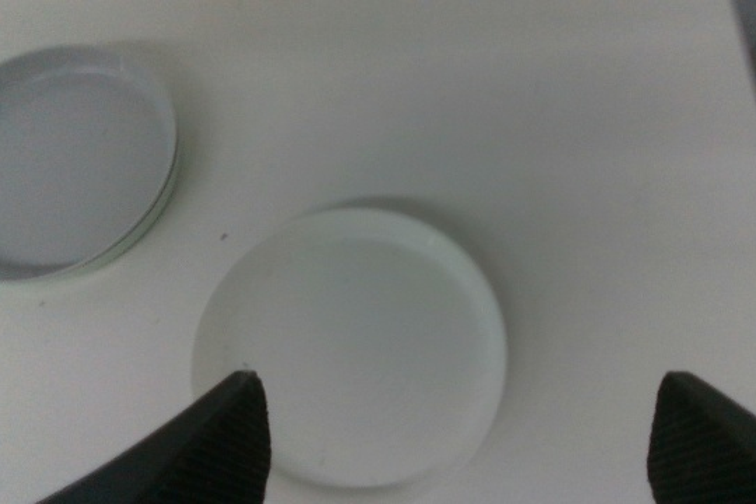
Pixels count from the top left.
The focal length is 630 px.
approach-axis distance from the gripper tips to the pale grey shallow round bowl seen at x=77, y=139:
35.9 centimeters
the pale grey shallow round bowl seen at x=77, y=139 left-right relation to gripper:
left
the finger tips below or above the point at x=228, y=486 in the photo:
above
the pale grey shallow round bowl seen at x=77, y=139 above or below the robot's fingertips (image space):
above
